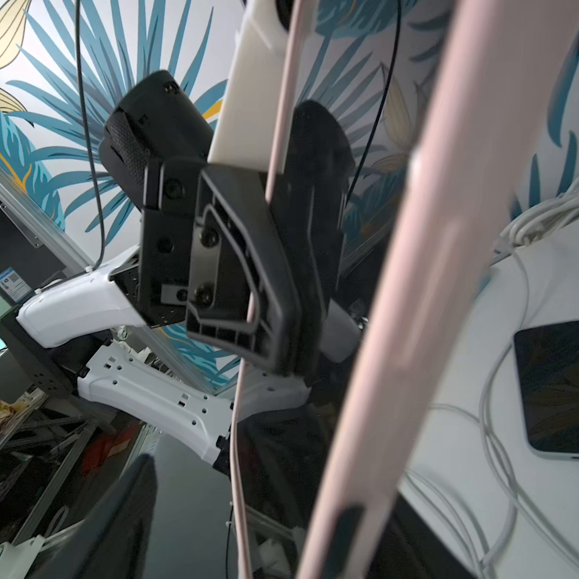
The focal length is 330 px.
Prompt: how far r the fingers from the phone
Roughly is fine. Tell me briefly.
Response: Distance is 390 mm.

